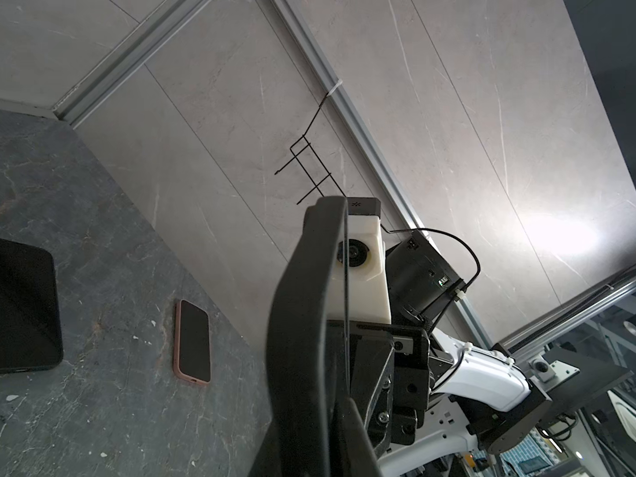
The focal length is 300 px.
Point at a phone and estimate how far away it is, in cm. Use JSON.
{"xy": [190, 367], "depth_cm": 49.5}
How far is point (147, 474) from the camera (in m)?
0.349
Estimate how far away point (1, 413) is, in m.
0.270
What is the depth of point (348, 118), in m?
0.617
